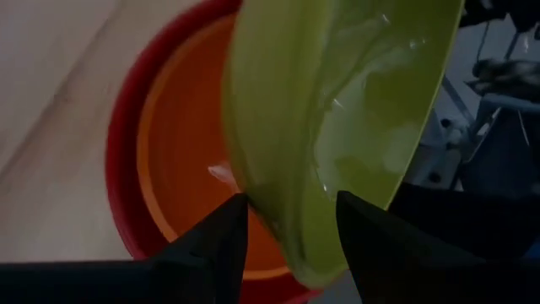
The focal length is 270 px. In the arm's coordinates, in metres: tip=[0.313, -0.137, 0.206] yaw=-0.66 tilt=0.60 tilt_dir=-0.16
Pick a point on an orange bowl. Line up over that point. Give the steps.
Orange bowl: at (191, 122)
Where the gripper would land: (179, 161)
Error right in the image ~ -0.004 m
Error up in the image ~ 0.038 m
Image right, in the arm's axes = (cos(yaw), sin(yaw)) = (cos(-0.66), sin(-0.66)) = (0.790, -0.613)
Image up, in the arm's axes = (-sin(yaw), cos(yaw)) = (0.613, 0.790)
Move = error right * image right + error up * image up = -0.004 * (0.790, -0.613) + 0.038 * (0.613, 0.790) = (0.020, 0.032) m
New position = tip + move = (0.313, -0.137) + (0.020, 0.032) = (0.333, -0.105) m
Length of the move = sqrt(0.020**2 + 0.032**2) = 0.038 m
Lined up already (within 0.02 m)? 0.038 >= 0.02, so no
